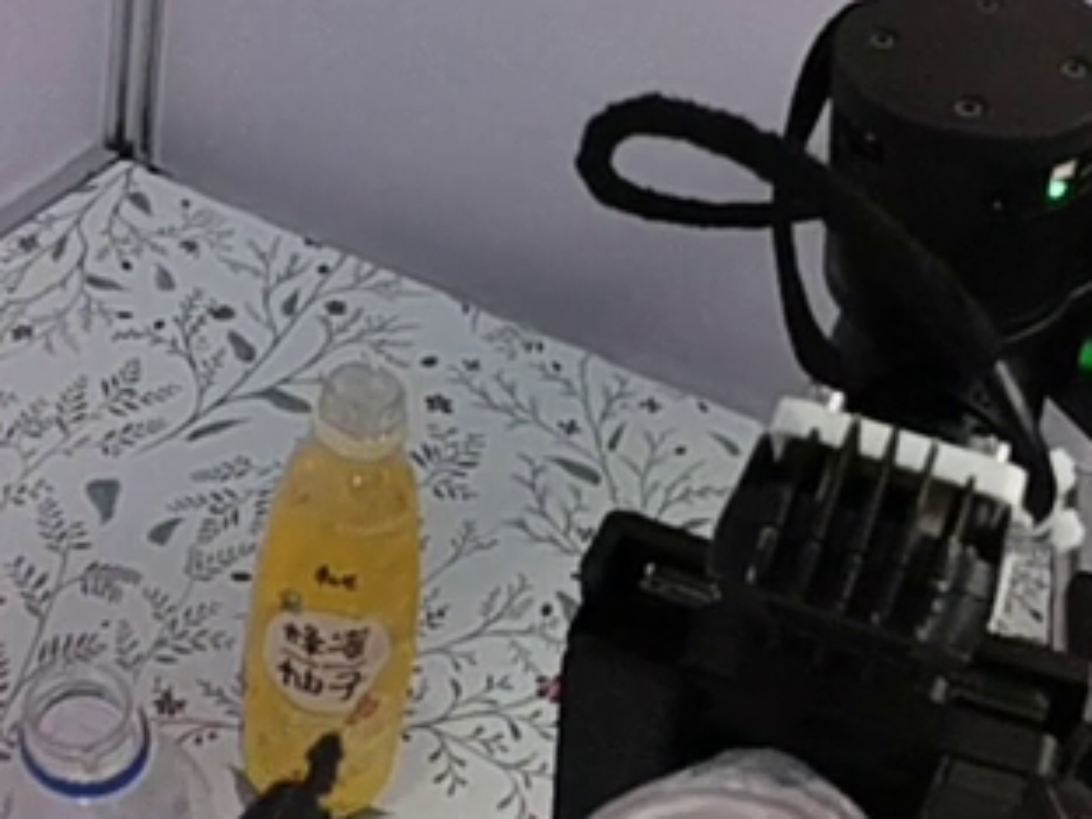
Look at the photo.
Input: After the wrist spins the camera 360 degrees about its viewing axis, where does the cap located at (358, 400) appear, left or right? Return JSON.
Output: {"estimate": "left"}
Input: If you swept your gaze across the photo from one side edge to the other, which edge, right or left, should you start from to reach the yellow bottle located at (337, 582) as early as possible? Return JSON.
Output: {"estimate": "left"}
